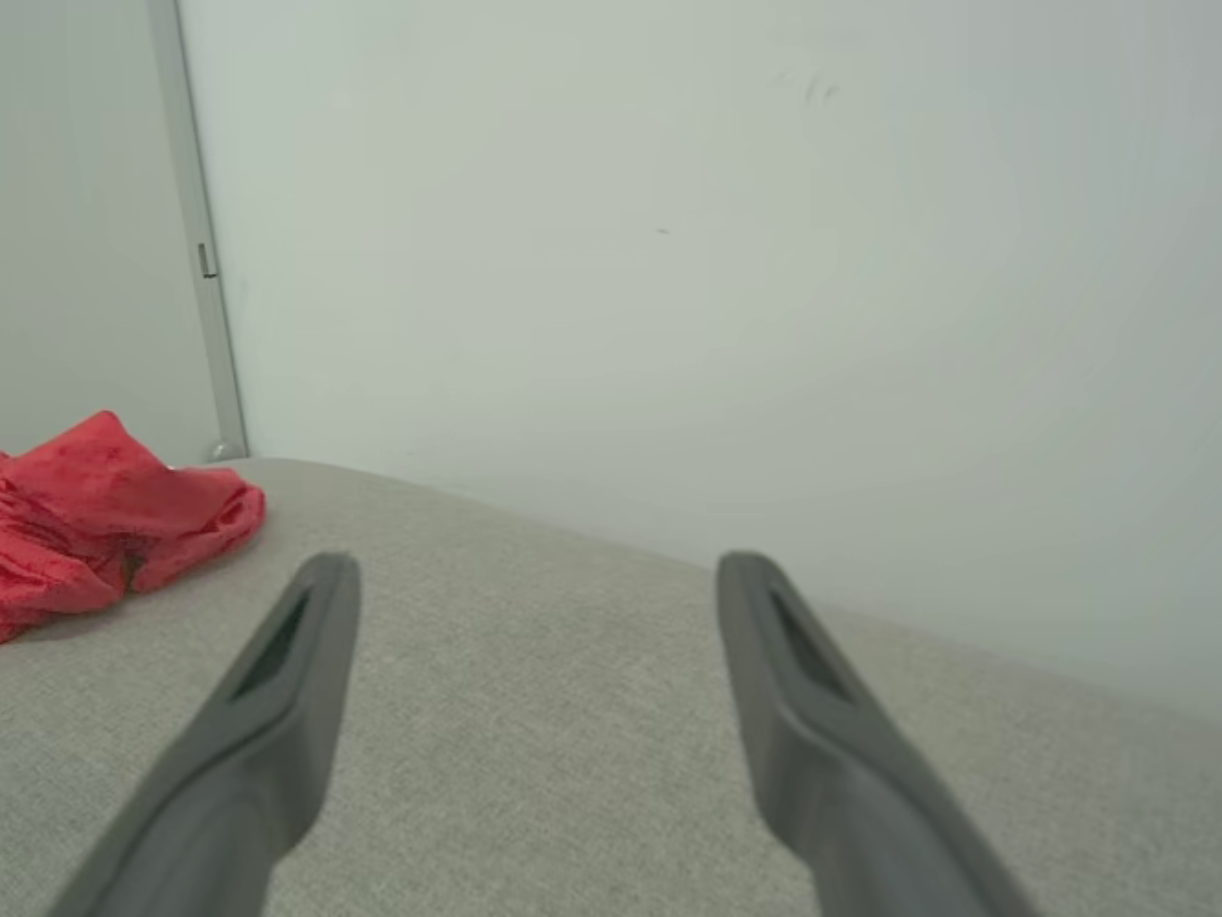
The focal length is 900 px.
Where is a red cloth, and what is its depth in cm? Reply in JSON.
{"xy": [83, 522], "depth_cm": 41.7}
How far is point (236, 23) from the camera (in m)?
0.835
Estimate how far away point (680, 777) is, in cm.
32.0
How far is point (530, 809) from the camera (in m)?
0.307
